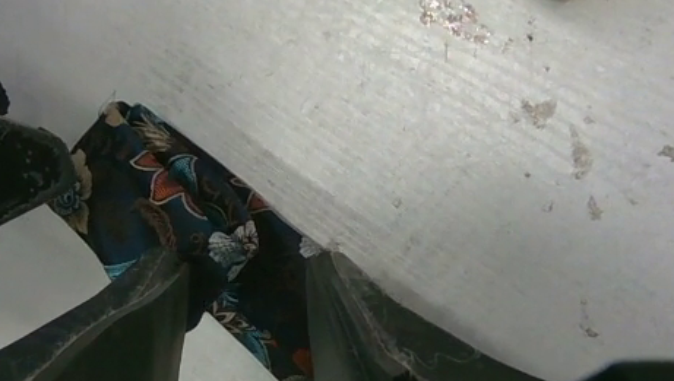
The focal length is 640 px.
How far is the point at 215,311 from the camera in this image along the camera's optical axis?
0.630 ft

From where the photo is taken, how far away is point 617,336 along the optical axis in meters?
0.17

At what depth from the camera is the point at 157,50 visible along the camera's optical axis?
202 millimetres

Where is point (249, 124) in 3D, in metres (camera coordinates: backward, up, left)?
(-0.196, 0.020, 0.028)

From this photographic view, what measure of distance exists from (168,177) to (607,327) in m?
0.12

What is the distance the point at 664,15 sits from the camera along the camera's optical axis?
0.17 m

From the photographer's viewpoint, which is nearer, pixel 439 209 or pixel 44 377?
pixel 44 377

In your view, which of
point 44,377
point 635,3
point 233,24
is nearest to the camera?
point 44,377

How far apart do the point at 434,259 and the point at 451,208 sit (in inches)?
0.60

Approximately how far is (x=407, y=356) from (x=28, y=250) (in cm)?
17.7

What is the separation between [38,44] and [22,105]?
23 mm

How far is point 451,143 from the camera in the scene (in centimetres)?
18.3

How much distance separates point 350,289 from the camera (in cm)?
11.2

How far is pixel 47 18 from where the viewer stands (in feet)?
0.69

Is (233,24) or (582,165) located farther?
(233,24)

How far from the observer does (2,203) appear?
0.417 ft

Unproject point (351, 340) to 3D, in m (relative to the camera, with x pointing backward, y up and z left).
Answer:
(-0.092, -0.021, -0.002)

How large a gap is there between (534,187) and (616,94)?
0.103ft

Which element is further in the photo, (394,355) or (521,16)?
(521,16)

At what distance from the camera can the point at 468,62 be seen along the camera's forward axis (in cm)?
18.2

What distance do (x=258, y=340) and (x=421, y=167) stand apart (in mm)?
70

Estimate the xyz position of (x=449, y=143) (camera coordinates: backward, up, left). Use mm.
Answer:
(-183, 13, -31)

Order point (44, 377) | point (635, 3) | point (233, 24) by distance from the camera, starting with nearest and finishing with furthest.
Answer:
point (44, 377)
point (635, 3)
point (233, 24)
